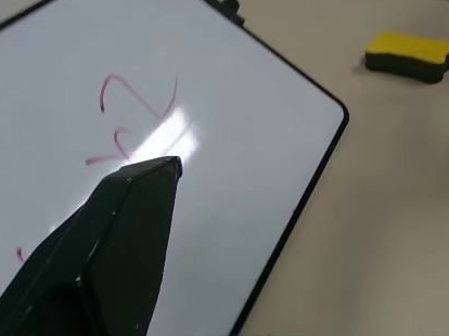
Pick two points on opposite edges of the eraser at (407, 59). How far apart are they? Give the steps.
True size ~ 4.1 cm
Edge pixels: (405, 76), (411, 35)
Apparent size = sqrt((411 - 405)**2 + (76 - 35)**2) = 41 px
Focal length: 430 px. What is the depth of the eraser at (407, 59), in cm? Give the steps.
Distance from the camera = focal length * true size / apparent size = 430 * 4.1 / 41 = 43.0 cm
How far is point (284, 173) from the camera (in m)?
0.335
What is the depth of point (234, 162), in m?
0.322
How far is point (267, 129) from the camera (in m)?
0.349
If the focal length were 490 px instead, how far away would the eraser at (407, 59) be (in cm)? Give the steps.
Distance from the camera = focal length * true size / apparent size = 490 * 4.1 / 41 = 49.0 cm
